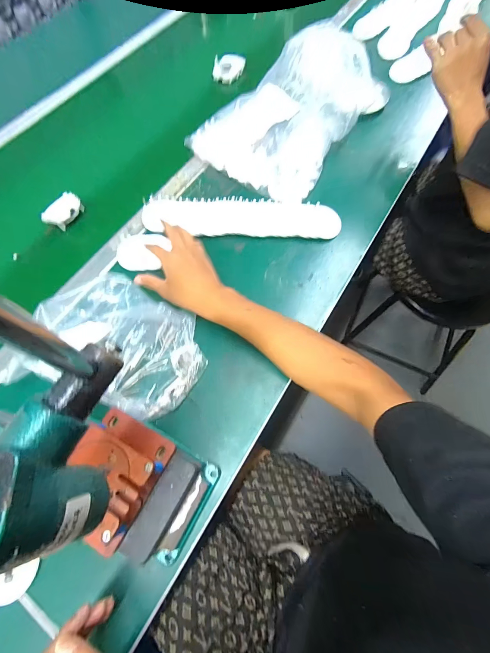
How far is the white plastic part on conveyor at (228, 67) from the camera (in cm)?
69.4
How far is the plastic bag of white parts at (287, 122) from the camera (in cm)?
55.3
